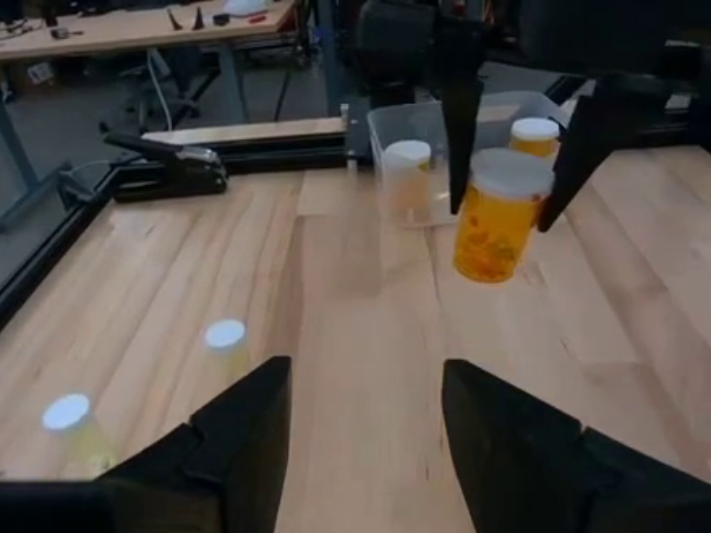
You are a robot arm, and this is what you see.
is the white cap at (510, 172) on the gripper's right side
Yes
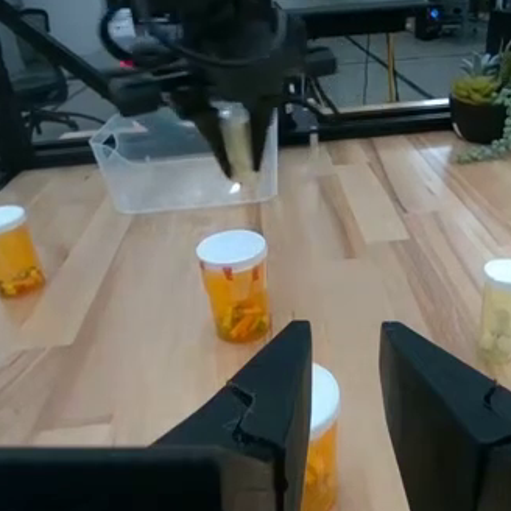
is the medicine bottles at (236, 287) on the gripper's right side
No
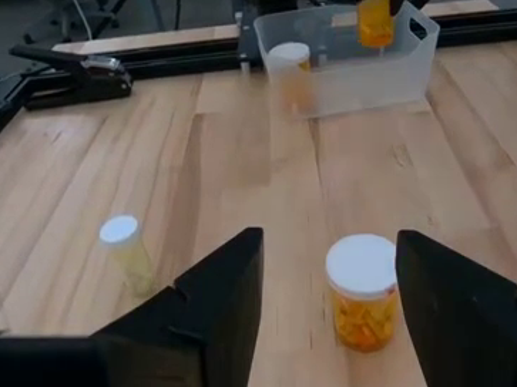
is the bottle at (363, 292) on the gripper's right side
Yes
